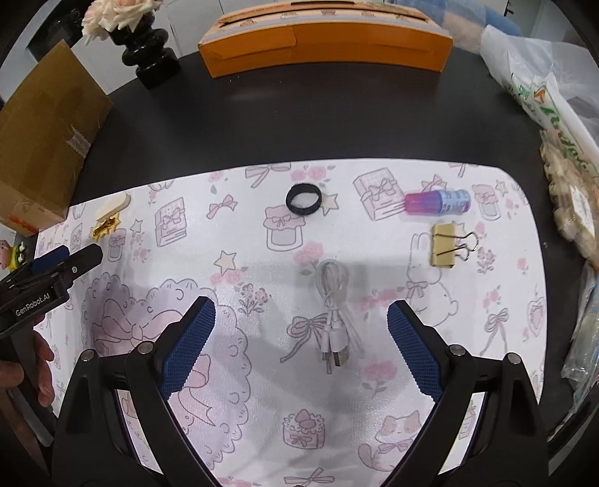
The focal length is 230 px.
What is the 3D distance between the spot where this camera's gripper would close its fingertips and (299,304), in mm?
27

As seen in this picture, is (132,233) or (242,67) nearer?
(132,233)

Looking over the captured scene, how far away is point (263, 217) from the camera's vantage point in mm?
177

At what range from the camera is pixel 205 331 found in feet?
0.329

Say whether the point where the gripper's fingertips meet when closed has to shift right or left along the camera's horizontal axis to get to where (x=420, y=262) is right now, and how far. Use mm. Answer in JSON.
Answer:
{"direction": "right", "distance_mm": 87}

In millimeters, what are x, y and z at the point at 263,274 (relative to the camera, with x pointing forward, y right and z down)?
(163, -26, 26)

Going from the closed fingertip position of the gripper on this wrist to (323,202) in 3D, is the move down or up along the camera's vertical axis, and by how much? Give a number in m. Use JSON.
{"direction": "up", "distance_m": 0.064}

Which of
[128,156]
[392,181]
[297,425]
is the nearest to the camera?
[297,425]

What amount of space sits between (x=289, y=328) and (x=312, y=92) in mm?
233

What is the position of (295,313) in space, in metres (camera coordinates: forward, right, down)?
(0.153, -0.004, 0.052)

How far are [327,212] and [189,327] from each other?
4.86 inches

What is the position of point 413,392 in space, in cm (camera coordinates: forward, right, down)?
(12.5, 8.1, 11.1)

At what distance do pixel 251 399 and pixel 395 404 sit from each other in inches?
4.12

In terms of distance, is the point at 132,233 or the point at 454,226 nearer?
the point at 454,226

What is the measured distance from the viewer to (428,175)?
0.174 metres

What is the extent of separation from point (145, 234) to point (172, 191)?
0.161 feet

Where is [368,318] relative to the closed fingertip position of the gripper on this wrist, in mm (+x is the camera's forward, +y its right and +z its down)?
(17, 45, 19)

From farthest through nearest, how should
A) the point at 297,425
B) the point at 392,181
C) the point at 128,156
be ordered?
1. the point at 128,156
2. the point at 392,181
3. the point at 297,425

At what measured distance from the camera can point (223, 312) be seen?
159 millimetres

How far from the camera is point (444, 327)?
0.447 feet

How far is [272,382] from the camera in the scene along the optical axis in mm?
139

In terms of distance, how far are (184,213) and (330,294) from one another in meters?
0.141

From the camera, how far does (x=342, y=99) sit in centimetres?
21.1

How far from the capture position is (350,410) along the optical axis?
0.127 metres

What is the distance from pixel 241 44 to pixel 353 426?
0.401m

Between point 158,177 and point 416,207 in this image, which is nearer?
point 416,207

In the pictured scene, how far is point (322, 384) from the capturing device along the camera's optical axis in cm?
13.5
